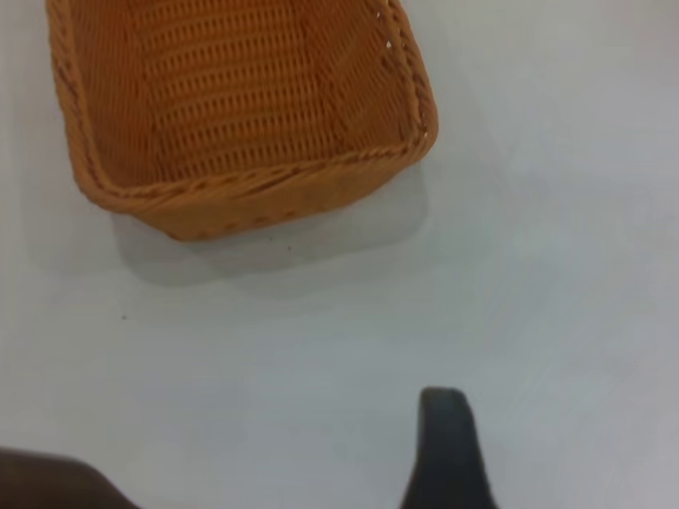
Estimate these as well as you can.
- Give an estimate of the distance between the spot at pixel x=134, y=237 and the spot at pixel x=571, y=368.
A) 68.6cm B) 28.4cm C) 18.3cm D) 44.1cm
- B
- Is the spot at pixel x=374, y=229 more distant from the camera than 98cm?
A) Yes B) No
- B
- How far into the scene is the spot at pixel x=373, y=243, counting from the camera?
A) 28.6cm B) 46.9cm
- B
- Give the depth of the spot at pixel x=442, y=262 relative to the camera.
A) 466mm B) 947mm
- A
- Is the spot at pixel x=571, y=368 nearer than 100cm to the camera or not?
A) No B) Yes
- B
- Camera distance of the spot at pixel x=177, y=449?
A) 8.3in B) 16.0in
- B
